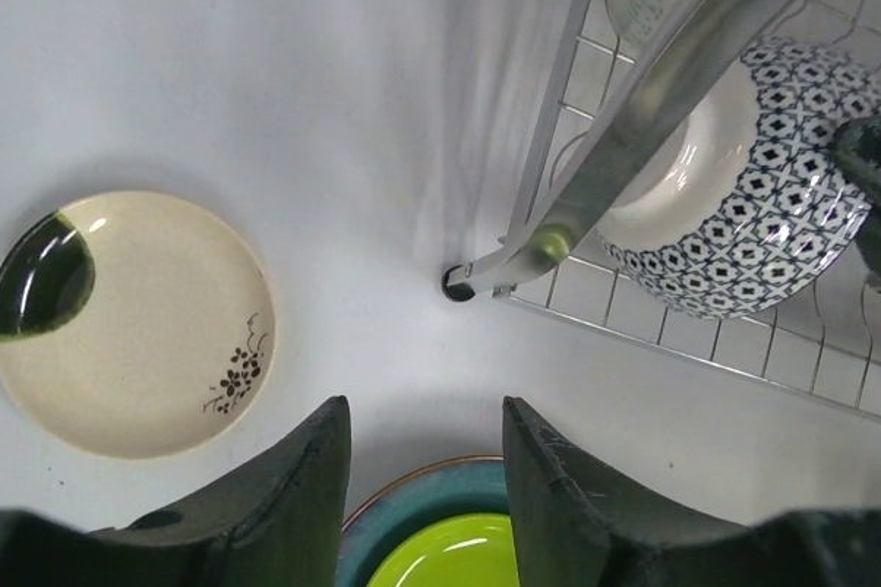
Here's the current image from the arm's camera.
Input: State the distance between the gripper fingertips and the cream black-marked plate located at (130, 316).
Output: 253 millimeters
